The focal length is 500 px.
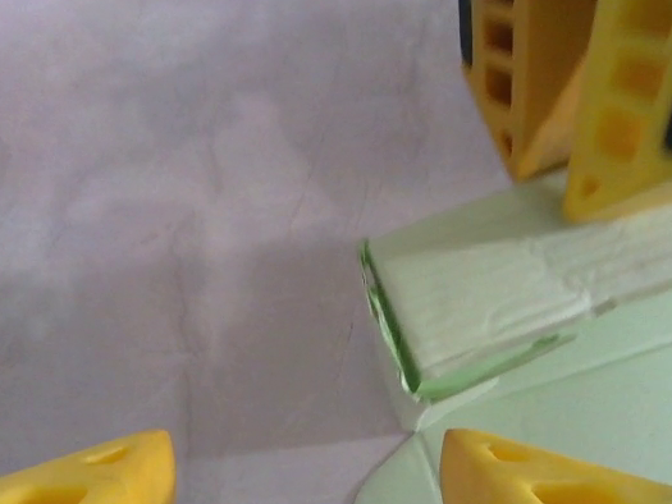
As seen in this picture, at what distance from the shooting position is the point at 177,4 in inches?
12.82

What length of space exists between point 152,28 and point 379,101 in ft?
0.531

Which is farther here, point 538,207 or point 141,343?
point 141,343

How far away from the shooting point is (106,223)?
0.260 metres

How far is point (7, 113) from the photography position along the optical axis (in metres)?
0.305

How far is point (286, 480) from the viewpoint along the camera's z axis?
0.198m

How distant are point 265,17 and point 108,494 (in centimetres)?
30.3

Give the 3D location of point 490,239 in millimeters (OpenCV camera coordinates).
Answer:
(38, -3, 127)

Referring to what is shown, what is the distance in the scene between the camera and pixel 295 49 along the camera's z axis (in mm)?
295

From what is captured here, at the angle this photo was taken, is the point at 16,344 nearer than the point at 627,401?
No

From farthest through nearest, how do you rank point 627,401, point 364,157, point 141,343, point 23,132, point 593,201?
point 23,132 → point 364,157 → point 141,343 → point 627,401 → point 593,201

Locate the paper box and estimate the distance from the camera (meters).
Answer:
[484, 301], 0.121 meters

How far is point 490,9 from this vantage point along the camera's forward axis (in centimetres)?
11.8

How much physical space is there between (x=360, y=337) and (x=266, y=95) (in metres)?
0.149

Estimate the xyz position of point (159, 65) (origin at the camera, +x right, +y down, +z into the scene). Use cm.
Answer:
(-10.8, -11.4, 30.4)

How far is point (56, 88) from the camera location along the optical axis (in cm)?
30.8

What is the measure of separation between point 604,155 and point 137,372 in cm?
20.2

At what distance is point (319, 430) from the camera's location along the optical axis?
0.204 meters
